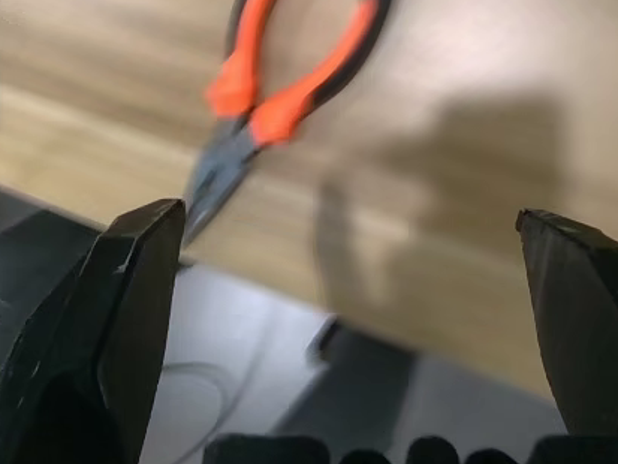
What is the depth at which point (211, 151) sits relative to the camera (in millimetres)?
284

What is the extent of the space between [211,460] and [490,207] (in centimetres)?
22.1

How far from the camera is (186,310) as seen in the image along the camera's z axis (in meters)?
1.005

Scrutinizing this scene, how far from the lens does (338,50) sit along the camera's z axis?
255 millimetres

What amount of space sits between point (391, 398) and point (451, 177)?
8.48 inches

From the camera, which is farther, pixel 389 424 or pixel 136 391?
pixel 389 424

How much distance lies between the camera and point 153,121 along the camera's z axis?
0.964 ft

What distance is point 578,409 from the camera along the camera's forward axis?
0.099 m

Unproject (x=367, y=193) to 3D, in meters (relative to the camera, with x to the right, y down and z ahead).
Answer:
(0.027, -0.018, 0.274)

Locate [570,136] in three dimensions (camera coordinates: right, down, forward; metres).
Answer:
(0.110, -0.040, 0.248)

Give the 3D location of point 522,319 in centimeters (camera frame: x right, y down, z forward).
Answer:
(9.5, 3.9, 26.8)

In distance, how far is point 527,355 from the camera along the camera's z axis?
0.270 m

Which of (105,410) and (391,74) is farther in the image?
(391,74)

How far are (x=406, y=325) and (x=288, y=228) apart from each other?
72mm

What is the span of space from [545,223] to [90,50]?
0.837 feet

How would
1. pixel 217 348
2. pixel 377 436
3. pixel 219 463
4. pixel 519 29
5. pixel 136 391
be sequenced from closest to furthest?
pixel 219 463 → pixel 136 391 → pixel 519 29 → pixel 377 436 → pixel 217 348

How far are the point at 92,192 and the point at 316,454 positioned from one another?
27.5 centimetres

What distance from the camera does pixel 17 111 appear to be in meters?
0.313

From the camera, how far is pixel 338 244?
0.925 ft

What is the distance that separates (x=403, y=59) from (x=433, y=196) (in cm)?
6.3

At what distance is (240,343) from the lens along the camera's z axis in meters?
0.992

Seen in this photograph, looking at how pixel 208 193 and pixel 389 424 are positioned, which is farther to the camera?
pixel 389 424

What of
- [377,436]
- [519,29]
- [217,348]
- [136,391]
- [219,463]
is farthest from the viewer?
[217,348]
